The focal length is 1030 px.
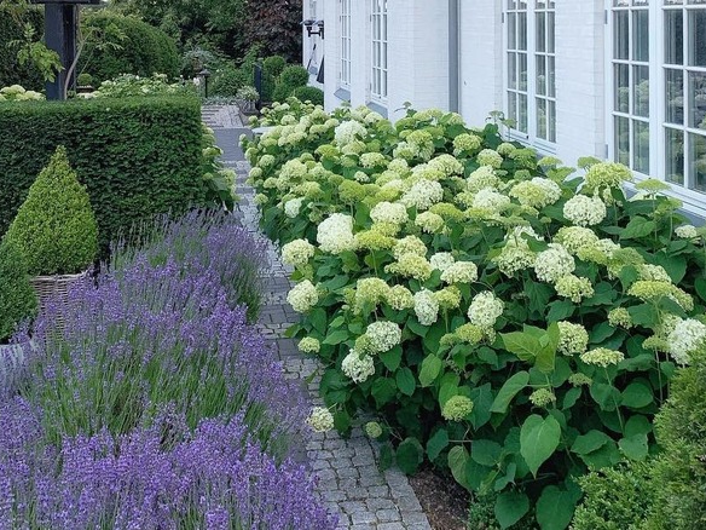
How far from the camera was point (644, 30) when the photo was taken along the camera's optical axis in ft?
19.0

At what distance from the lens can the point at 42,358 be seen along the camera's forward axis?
466 cm

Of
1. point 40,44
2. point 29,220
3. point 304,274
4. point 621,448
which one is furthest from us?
point 40,44

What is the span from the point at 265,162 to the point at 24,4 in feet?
10.5

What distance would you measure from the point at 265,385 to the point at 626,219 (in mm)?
1857

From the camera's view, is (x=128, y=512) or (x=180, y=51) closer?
(x=128, y=512)

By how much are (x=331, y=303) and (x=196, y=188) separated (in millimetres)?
3485

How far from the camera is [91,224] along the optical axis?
23.8 ft

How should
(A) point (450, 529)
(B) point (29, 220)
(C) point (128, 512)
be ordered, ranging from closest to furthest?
(C) point (128, 512) < (A) point (450, 529) < (B) point (29, 220)

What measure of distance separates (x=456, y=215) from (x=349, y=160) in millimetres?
1930

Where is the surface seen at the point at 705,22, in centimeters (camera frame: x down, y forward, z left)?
(-116, 506, -169)

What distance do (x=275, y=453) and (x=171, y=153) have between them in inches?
181

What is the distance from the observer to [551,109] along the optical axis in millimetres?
7570

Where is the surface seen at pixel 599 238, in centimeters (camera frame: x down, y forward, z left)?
(-11, 443, -104)

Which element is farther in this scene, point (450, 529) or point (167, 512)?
point (450, 529)

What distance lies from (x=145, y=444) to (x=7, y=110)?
5.12 m

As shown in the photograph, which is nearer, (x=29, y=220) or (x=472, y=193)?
(x=472, y=193)

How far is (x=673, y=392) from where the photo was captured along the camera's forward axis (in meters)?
2.30

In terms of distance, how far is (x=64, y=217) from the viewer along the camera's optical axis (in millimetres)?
7057

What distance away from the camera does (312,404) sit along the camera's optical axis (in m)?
5.36

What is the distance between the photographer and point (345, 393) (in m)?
4.50

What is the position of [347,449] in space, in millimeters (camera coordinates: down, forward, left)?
(887, 4981, 27)

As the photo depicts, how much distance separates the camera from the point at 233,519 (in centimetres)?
280
